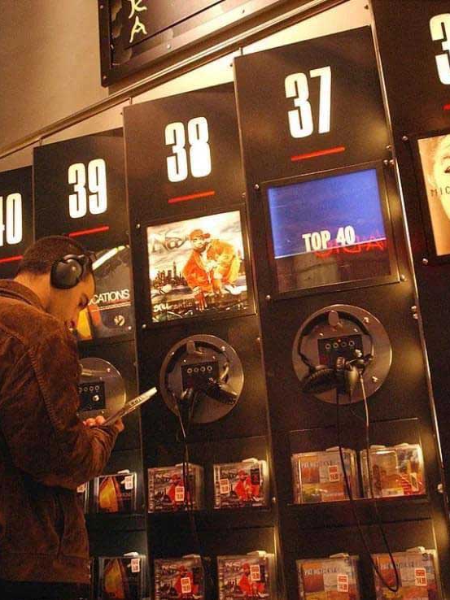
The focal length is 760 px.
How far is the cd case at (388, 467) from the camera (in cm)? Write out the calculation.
Edge pixels: (360, 470), (424, 470)
Actual size ≈ 20.4 cm
Apparent size = 424 − 360 = 64 px
Distance = focal length × actual size ÷ apparent size = 760 × 20.4 ÷ 64 = 242.2 cm
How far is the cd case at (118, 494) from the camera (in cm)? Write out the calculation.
Edge pixels: (94, 491), (136, 491)
Actual size ≈ 16.9 cm
Apparent size = 136 − 94 = 42 px
Distance = focal length × actual size ÷ apparent size = 760 × 16.9 ÷ 42 = 305.8 cm
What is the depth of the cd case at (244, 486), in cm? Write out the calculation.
Edge pixels: (213, 483), (268, 483)
Actual size ≈ 19.4 cm
Apparent size = 268 − 213 = 55 px
Distance = focal length × actual size ÷ apparent size = 760 × 19.4 ÷ 55 = 268.1 cm
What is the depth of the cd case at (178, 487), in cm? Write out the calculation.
Edge pixels: (146, 487), (202, 487)
Actual size ≈ 20.3 cm
Apparent size = 202 − 146 = 56 px
Distance = focal length × actual size ÷ apparent size = 760 × 20.3 ÷ 56 = 275.5 cm
